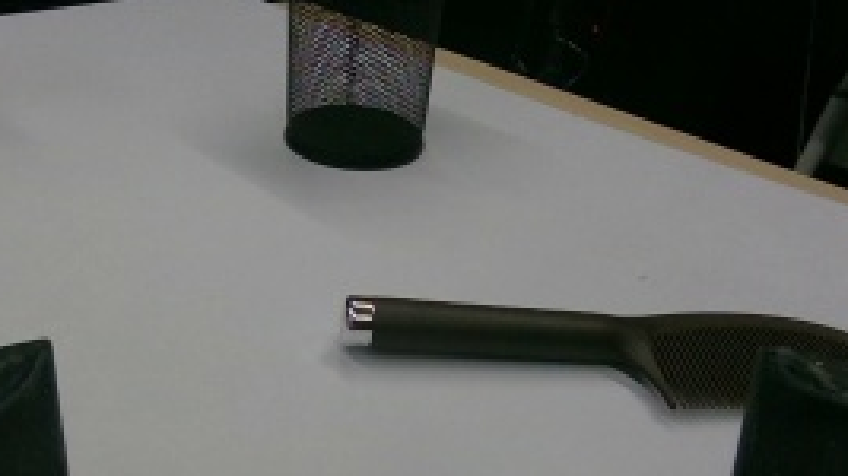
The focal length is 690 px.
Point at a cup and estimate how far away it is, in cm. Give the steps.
Pixel: (360, 52)
Edge pixels: (287, 57), (433, 57)
Size in pixels = 433 − 287 = 146 px
Actual size ≈ 7.7 cm
Distance = focal length × actual size / size in pixels = 690 × 7.7 / 146 = 36.4 cm
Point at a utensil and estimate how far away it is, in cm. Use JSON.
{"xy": [557, 331], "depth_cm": 25.0}
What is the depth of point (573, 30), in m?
1.909
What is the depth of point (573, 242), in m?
0.337
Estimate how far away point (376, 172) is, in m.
0.381
